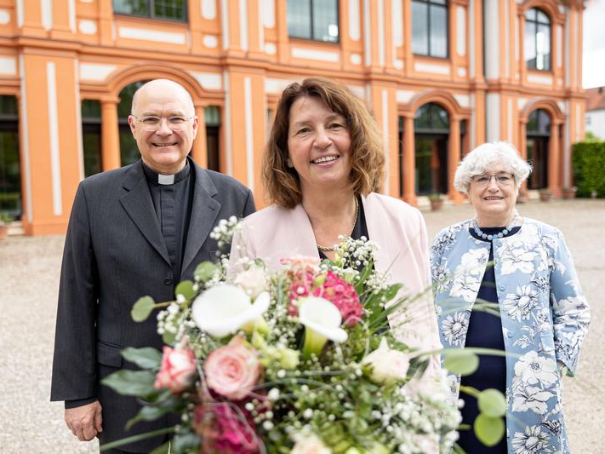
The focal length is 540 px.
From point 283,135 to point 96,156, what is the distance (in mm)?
14611

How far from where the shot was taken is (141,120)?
93.4 inches

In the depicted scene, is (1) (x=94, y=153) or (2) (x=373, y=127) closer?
(2) (x=373, y=127)

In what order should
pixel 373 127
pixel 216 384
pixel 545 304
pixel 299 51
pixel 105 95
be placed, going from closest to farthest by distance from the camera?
pixel 216 384
pixel 373 127
pixel 545 304
pixel 105 95
pixel 299 51

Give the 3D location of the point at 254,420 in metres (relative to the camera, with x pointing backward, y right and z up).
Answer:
(-1.01, -0.09, -0.36)

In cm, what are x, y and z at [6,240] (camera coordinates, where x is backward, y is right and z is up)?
(-1316, -713, -33)

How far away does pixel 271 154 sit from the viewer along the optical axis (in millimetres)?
2070

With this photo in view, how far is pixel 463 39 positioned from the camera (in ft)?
72.5

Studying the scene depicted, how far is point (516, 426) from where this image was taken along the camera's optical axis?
2493 mm

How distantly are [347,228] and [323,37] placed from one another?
708 inches

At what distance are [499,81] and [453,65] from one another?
220cm

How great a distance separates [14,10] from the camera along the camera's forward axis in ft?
44.6

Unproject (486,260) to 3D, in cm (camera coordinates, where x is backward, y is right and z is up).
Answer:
(-270, 92, -17)

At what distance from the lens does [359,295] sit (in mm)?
1346

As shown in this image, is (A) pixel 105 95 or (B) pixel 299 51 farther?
(B) pixel 299 51

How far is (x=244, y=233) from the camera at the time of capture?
192 cm

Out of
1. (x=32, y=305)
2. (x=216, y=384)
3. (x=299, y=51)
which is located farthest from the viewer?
(x=299, y=51)

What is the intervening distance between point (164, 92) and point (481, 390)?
1962 mm

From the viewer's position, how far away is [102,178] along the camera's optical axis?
7.98ft

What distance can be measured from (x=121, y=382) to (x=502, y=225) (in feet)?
7.42

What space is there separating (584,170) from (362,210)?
2638 cm

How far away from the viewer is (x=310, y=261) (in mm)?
1305

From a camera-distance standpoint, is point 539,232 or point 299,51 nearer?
point 539,232
